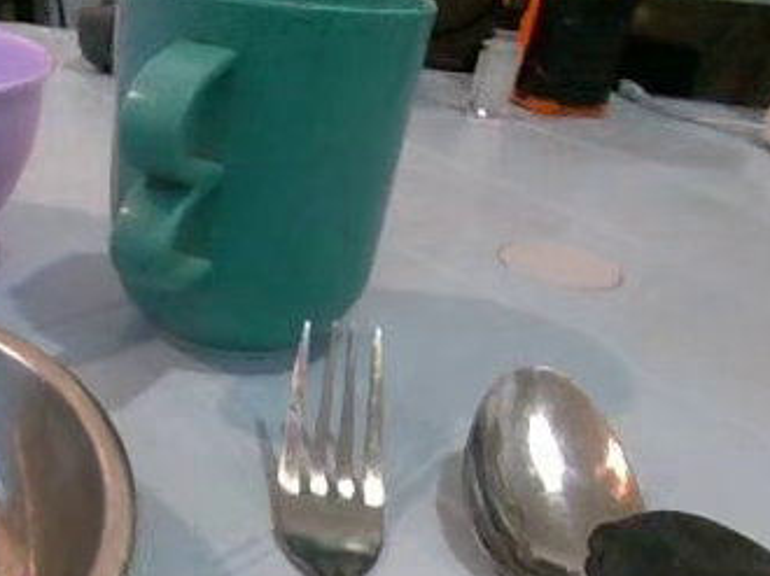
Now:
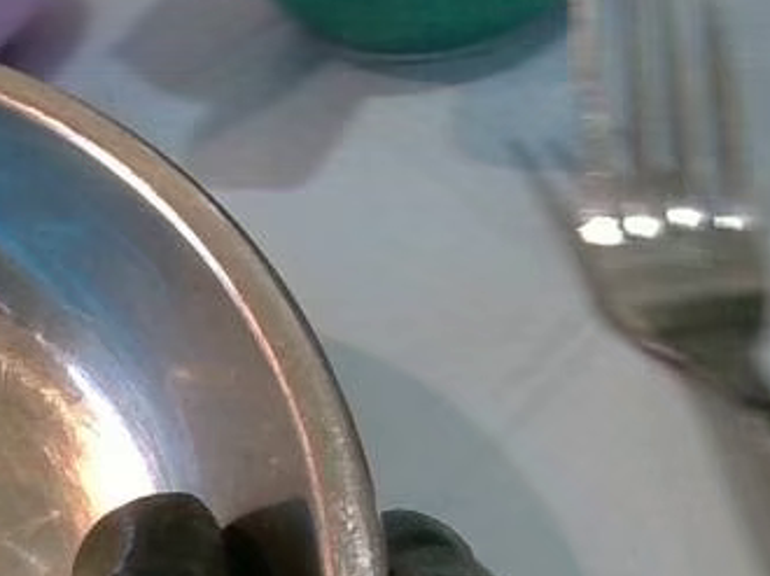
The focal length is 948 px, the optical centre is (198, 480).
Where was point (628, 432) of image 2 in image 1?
out of view
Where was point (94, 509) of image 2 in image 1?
out of view
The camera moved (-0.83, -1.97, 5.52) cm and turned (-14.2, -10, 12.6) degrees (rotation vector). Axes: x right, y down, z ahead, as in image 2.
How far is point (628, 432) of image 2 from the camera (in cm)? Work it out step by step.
In image 1: out of view, so can't triangulate
Depth ≈ 11.6 cm
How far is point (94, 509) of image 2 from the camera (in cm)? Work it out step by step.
In image 1: out of view, so can't triangulate
Depth ≈ 12.0 cm
